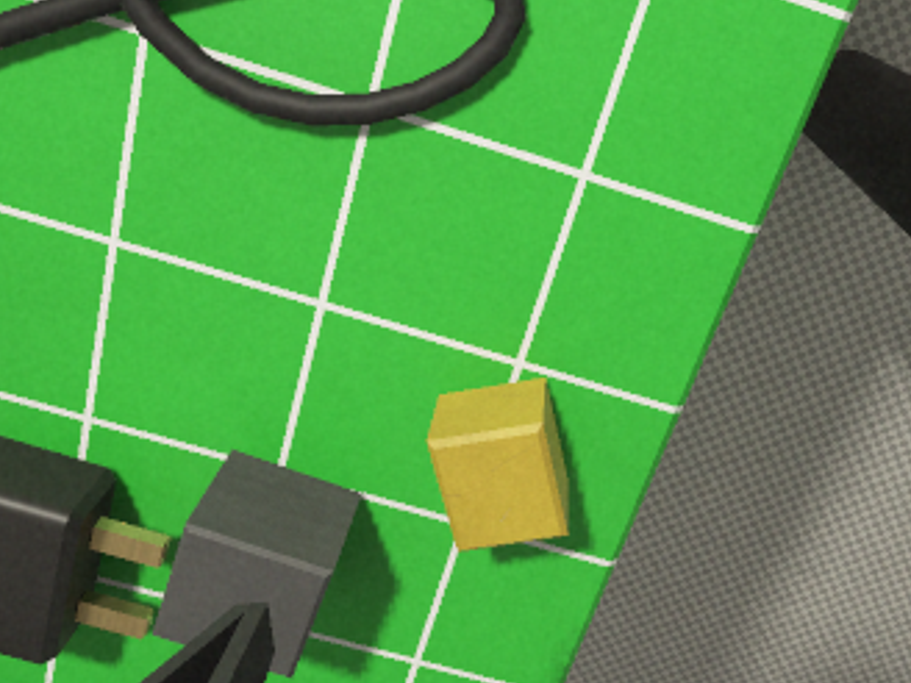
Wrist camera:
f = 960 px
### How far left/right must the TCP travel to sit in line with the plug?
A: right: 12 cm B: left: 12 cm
B: left: 12 cm

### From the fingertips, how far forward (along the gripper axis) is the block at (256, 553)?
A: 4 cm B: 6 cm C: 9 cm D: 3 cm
C: 9 cm

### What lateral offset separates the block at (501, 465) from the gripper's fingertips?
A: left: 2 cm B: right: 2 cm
A: left: 2 cm

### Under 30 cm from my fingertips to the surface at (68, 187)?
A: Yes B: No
A: Yes

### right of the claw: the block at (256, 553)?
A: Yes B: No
B: No

